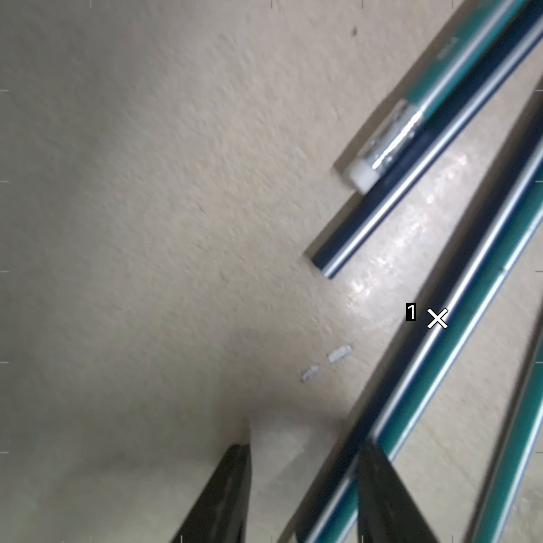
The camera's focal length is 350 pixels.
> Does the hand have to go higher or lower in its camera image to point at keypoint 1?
Up
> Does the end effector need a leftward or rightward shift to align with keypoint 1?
Right
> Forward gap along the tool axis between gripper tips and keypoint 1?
About 1.2 cm
